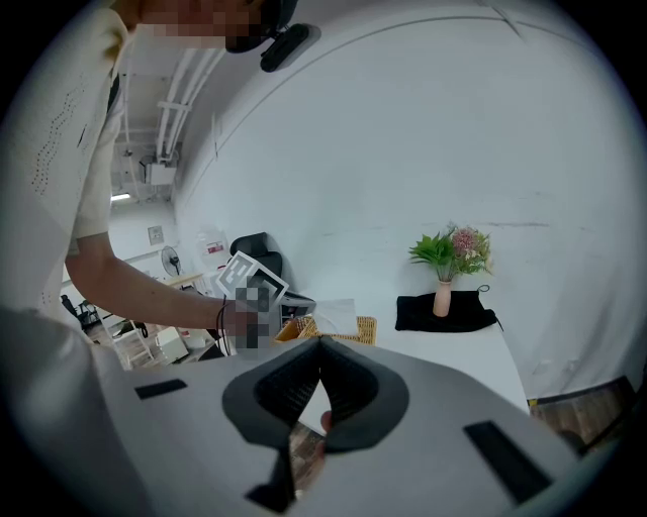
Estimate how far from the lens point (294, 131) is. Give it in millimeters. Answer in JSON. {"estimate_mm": 708}
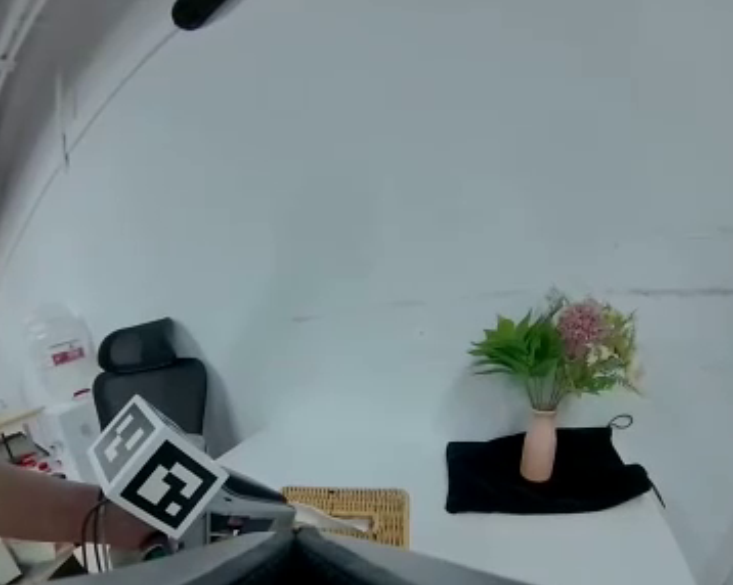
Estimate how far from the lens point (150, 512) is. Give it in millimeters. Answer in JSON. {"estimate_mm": 132}
